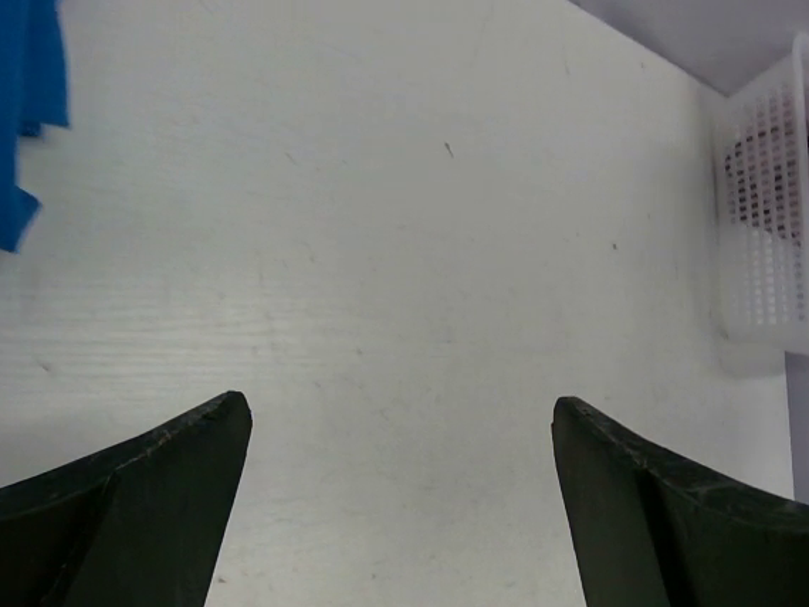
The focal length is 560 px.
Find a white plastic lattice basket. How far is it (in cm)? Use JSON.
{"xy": [795, 294], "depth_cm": 55.0}
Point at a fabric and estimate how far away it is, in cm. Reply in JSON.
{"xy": [20, 63], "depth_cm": 20.4}
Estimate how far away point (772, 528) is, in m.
0.060
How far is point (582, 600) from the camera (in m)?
0.460
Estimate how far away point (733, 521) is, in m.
0.067
